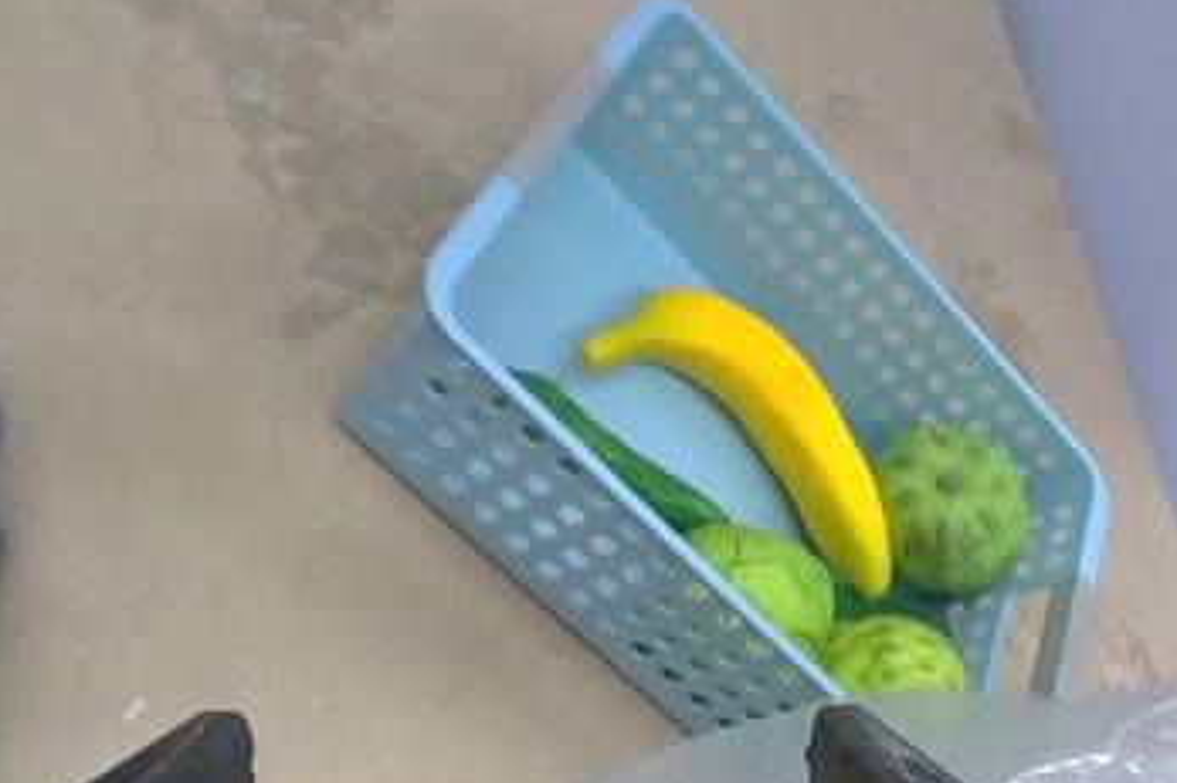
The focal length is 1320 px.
In the real scene, the bumpy green fruits located at (958,503) and the banana located at (771,408) are separated by 0.088 meters, point to point.
The photo places the bumpy green fruits at a depth of 0.550 meters.
For the banana versus the light-blue basket, closer to the camera is the light-blue basket.
Edge to edge, the bumpy green fruits span 0.063 meters.
